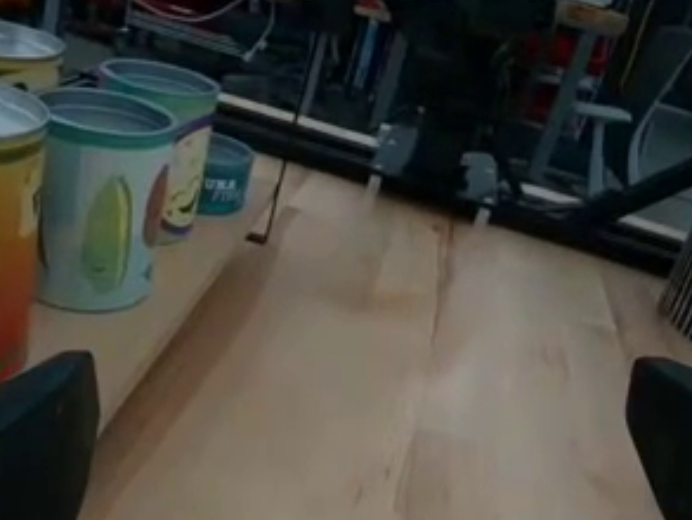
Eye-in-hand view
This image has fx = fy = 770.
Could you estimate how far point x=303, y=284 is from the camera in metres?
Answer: Approximately 0.524 metres
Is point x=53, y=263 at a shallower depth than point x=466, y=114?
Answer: Yep
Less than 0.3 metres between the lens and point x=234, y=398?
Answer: Nope
